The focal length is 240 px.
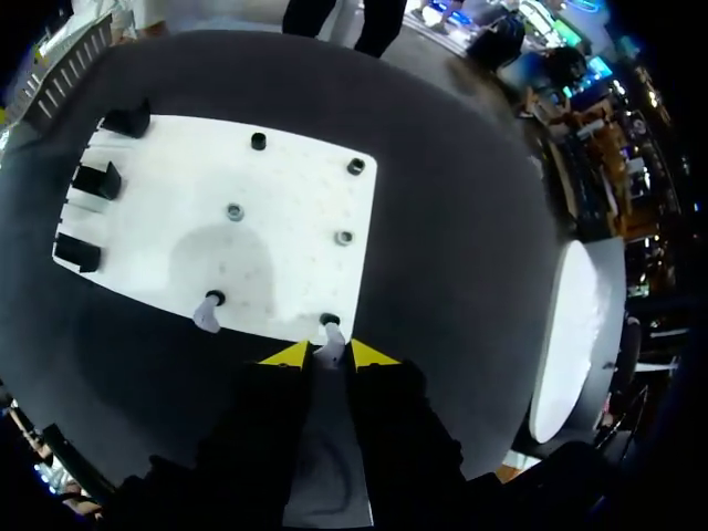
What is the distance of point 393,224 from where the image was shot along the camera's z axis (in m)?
0.186

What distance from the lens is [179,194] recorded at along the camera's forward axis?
137 millimetres

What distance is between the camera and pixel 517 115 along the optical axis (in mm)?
1424

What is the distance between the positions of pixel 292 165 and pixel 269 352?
0.445ft

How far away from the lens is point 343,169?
173 mm

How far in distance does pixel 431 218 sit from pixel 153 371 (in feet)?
0.877

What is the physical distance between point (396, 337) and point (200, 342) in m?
0.149

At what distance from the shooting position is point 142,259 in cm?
12.6

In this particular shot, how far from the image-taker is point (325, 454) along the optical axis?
0.490ft

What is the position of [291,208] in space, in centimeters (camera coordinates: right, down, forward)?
(-3.4, -3.5, 15.9)

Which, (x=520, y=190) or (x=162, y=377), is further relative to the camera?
(x=520, y=190)

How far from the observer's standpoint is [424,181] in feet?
0.657

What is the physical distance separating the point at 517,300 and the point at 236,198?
0.312 metres

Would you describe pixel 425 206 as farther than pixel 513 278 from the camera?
No

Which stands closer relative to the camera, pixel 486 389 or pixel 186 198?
pixel 186 198

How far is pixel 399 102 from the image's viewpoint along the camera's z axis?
8.15 inches

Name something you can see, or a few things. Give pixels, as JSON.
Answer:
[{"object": "small white earbud", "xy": [329, 346]}]

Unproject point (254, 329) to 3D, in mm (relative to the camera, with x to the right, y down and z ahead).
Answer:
(-57, 47, 145)
